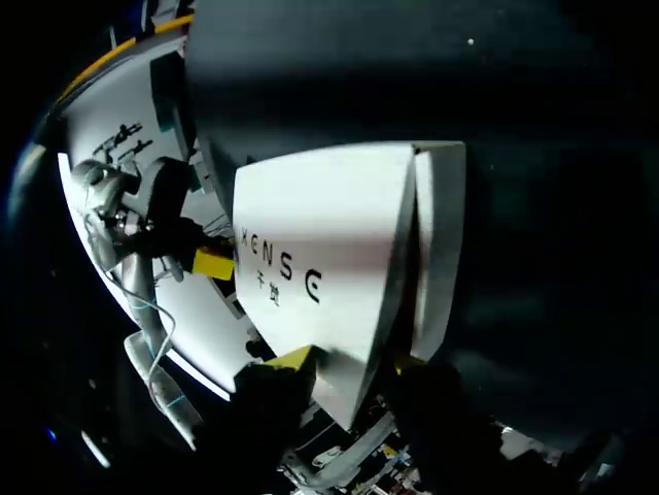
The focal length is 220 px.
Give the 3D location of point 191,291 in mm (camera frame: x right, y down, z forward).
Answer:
(-2256, 391, 2577)

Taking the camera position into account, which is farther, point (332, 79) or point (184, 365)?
point (184, 365)

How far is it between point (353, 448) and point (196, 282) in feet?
9.827

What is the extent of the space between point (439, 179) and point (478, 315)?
9.5cm

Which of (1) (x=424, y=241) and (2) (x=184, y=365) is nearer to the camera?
(1) (x=424, y=241)

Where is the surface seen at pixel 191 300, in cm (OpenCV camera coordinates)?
(-228.5, 53.4, 259.4)

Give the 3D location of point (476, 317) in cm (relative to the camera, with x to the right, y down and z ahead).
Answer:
(8.3, 3.3, 11.6)

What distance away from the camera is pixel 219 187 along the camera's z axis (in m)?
0.495

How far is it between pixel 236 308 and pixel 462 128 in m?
3.478

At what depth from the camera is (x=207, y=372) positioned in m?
2.907

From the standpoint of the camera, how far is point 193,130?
2.516ft

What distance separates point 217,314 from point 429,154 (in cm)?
366.7

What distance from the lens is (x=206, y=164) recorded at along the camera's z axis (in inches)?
20.36

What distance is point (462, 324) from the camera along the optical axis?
5.02 inches

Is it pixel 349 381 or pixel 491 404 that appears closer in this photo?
pixel 349 381

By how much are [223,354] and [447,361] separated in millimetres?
3997

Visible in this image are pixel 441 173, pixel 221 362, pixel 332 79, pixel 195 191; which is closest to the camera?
pixel 441 173

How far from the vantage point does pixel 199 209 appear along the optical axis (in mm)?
2308

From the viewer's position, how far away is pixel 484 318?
11.0cm

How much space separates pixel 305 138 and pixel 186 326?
140.00 inches

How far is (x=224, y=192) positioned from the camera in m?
0.463

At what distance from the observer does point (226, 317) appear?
10.169 feet

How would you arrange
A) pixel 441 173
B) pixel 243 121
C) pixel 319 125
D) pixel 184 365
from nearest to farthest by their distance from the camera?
pixel 441 173 < pixel 319 125 < pixel 243 121 < pixel 184 365
